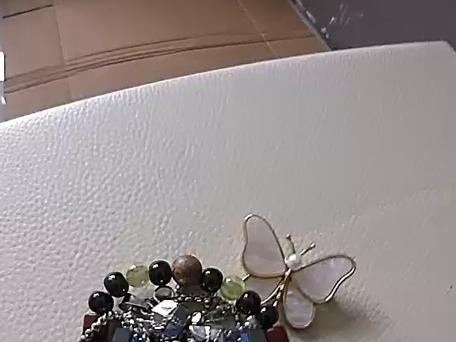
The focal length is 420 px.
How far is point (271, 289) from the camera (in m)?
0.133
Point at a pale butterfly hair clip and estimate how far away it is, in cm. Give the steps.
Position in the image: (307, 283)
Edges: (241, 255), (332, 296)
Size in the image = √((332 − 241)² + (296 − 255)²) = 100 px
Actual size ≈ 3.3 cm
Distance = focal length × actual size ÷ size in the image = 420 × 3.3 ÷ 100 = 13.9 cm
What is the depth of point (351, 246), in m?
0.144
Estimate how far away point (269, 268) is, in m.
0.134
